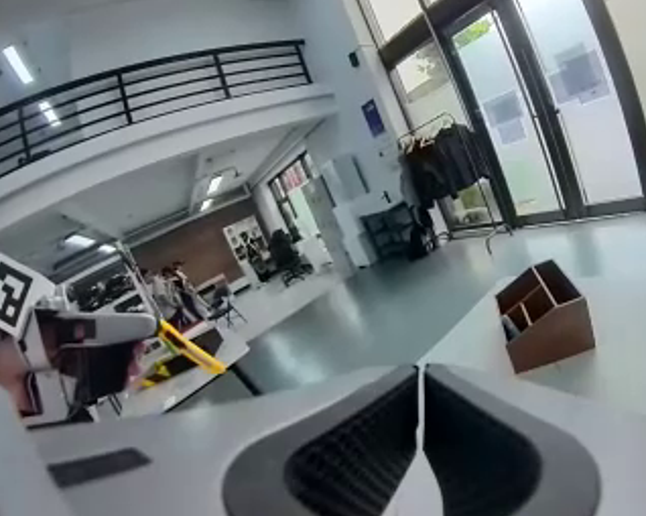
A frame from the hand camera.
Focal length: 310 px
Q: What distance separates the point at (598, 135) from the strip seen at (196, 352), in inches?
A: 124.2 in
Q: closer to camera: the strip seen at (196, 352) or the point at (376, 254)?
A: The strip seen at (196, 352)
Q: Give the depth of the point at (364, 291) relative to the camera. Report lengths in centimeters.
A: 390.6 cm
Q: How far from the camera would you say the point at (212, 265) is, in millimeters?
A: 8770 mm
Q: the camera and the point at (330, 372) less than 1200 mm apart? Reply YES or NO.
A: NO
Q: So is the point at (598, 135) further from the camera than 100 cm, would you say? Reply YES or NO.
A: YES
